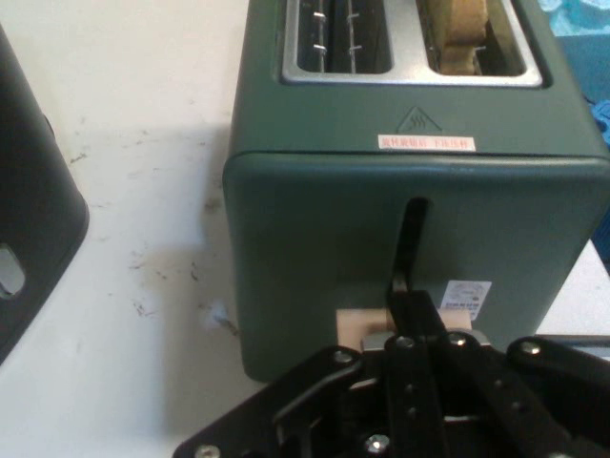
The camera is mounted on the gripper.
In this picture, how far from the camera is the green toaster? 182 mm
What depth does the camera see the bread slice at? 239 mm
